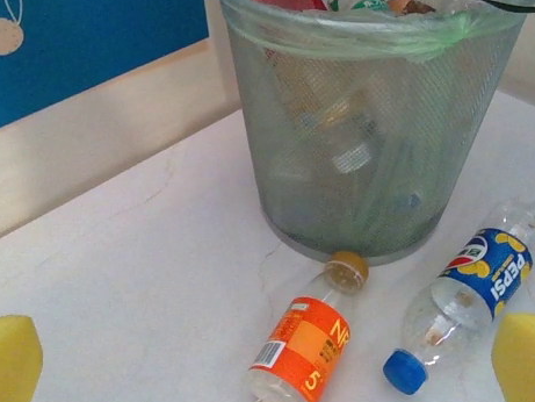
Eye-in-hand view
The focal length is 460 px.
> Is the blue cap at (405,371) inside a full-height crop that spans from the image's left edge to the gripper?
No.
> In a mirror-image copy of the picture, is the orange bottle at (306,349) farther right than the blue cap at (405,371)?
Yes.
